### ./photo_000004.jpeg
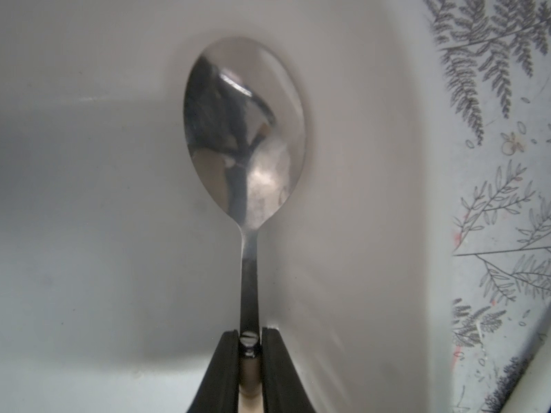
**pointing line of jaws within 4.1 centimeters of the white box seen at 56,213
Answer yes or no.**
No

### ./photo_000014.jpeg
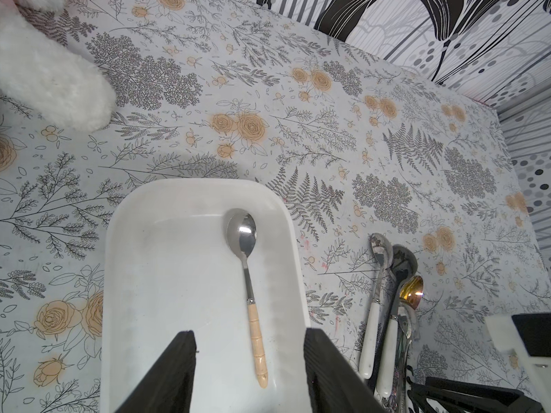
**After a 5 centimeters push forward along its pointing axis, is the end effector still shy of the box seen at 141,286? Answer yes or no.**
Yes

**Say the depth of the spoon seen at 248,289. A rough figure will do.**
26 centimeters

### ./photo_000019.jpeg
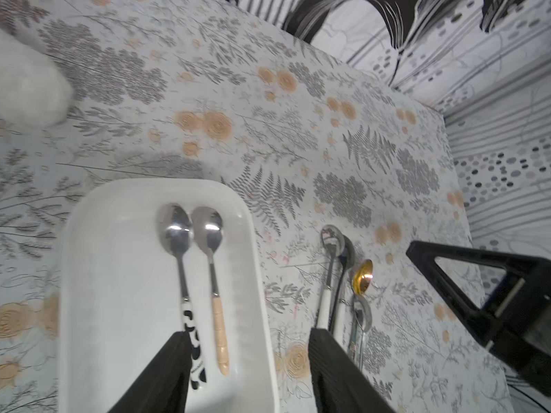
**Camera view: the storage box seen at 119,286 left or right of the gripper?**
Left

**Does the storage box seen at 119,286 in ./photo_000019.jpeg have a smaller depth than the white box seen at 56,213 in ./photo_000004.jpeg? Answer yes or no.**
No

